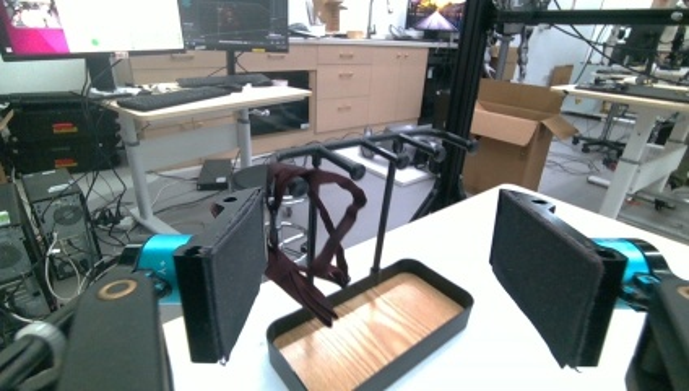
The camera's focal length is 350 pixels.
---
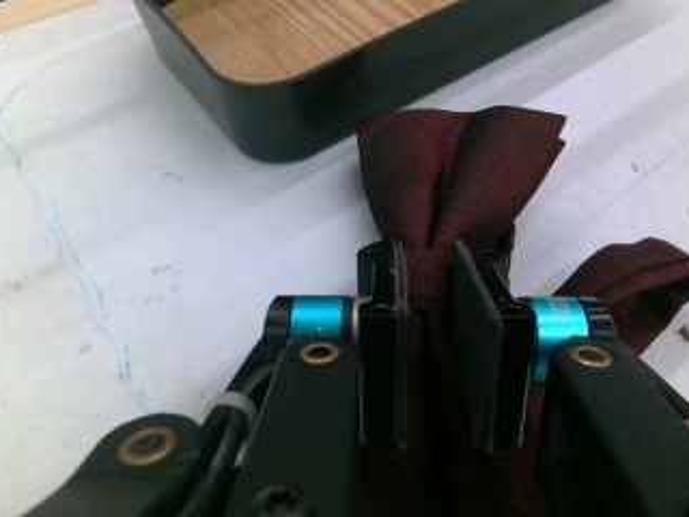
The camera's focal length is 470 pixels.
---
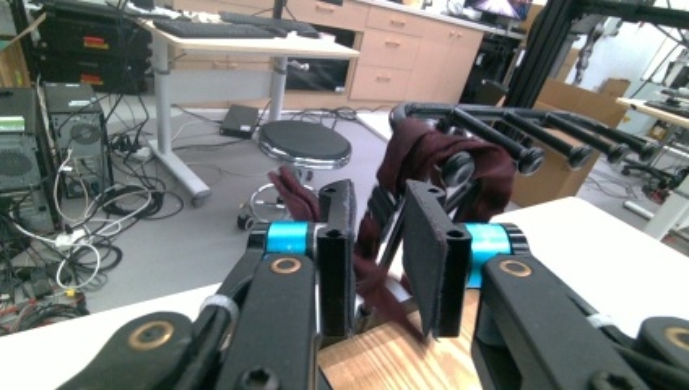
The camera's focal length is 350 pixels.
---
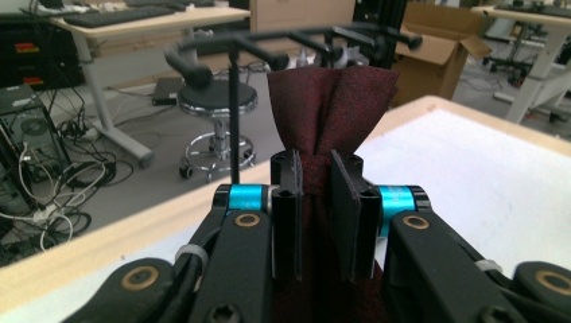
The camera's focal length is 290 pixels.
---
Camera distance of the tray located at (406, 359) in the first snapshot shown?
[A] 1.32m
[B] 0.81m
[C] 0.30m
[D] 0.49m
[C]
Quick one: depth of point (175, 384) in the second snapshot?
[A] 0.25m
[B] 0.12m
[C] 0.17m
[B]
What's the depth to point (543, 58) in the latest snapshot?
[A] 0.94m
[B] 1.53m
[B]
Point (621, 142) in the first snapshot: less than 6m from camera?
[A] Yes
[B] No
[A]
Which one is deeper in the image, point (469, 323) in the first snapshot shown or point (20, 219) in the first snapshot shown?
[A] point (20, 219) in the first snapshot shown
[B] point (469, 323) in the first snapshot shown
[A]
